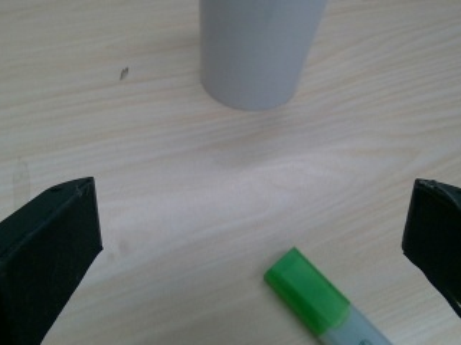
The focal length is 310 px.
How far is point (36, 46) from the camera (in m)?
0.272
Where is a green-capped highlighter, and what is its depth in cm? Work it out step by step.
Pixel: (336, 322)
Opposite edges: (308, 327), (341, 294)
Span in pixels = sqrt((341 - 308)**2 + (327 - 294)**2) = 47 px
True span ~ 2.3 cm
Depth = focal length * true span / span in pixels = 310 * 2.3 / 47 = 15.2 cm
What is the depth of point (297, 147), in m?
0.224
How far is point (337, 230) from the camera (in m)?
0.189
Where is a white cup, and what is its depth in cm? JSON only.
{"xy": [255, 32], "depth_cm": 19.1}
